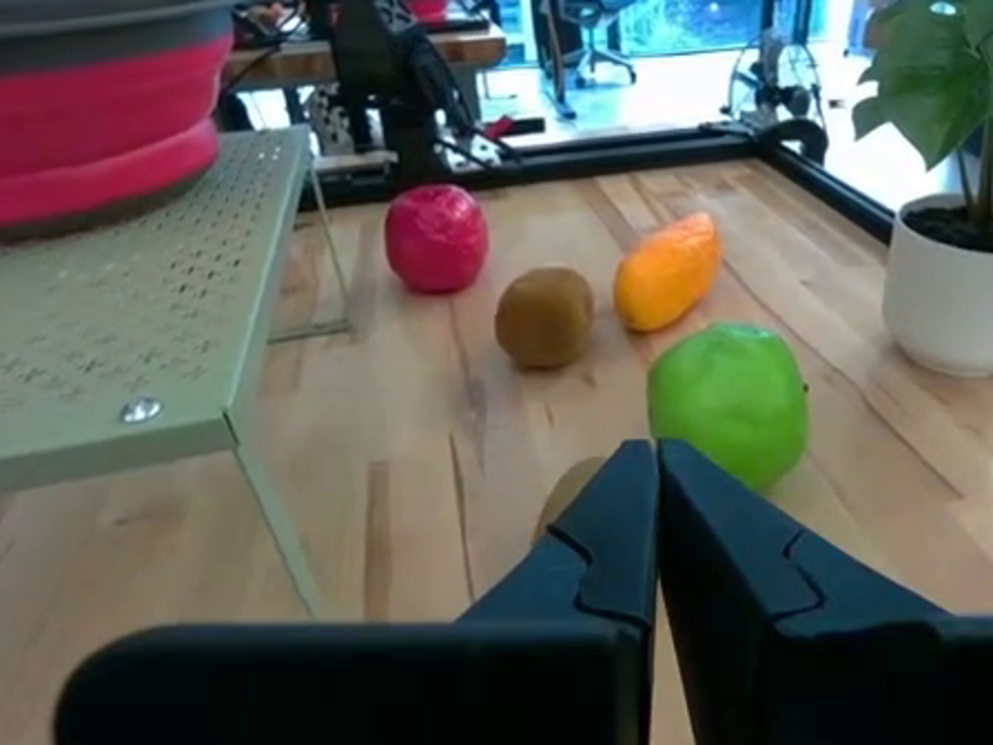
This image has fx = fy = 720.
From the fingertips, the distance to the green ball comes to 207 millimeters.
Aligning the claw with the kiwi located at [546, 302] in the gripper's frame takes 41 millimeters to the left and 64 millimeters down.
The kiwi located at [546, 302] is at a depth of 422 millimeters.
